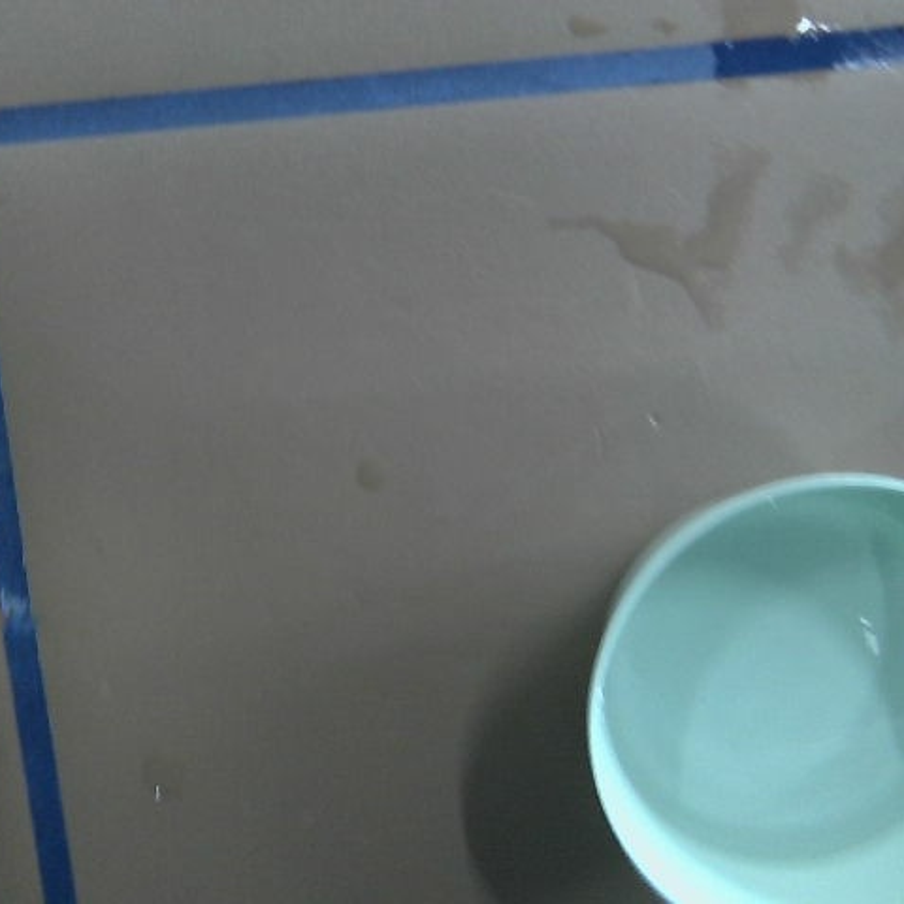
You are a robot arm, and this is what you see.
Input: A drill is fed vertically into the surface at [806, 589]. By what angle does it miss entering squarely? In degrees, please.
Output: Around 5 degrees
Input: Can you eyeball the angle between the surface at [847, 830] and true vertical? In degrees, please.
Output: Around 64 degrees
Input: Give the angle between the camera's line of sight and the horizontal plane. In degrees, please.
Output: Around 84 degrees
